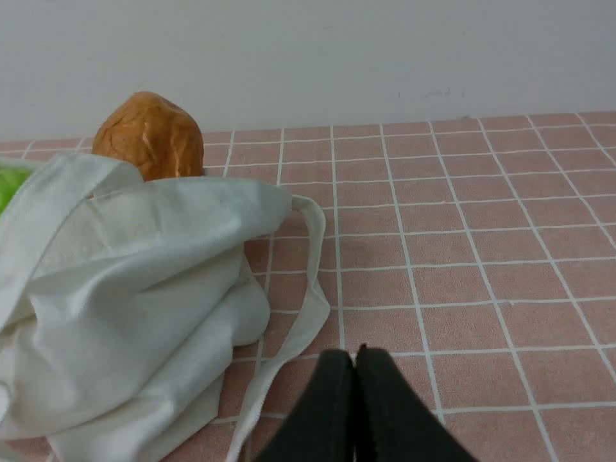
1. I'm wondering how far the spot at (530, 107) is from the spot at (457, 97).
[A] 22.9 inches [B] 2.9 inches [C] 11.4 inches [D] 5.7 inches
B
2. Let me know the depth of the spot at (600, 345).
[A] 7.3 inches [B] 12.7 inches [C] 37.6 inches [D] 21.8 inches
B
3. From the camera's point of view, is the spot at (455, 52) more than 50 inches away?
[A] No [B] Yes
A
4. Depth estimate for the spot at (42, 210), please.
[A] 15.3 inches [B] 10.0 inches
B
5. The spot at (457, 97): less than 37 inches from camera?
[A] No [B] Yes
B
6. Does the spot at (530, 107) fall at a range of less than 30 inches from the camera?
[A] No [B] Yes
B
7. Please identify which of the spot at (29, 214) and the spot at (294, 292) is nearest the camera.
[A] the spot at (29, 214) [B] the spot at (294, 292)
A
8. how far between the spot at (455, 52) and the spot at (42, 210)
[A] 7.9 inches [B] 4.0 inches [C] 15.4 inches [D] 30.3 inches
C
